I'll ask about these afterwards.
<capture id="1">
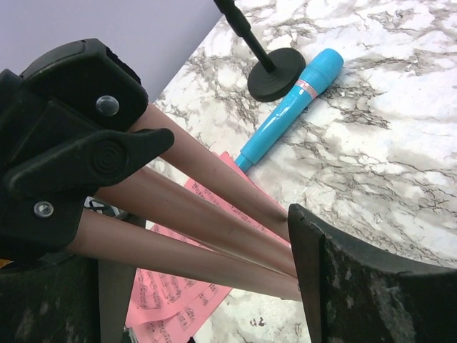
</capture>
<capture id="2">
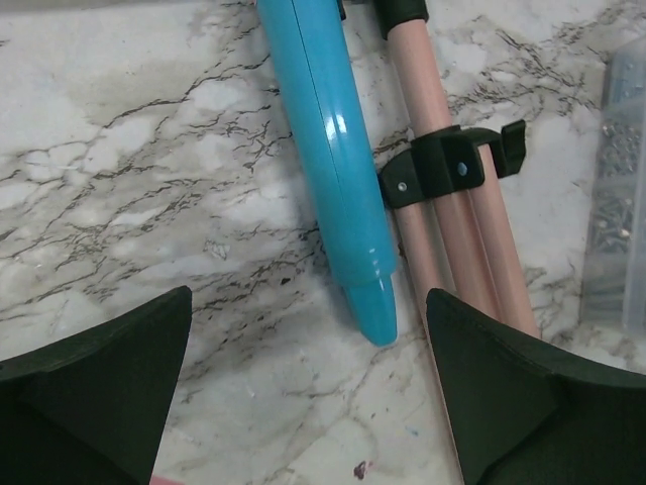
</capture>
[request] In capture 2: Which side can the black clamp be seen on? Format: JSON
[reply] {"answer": "right"}
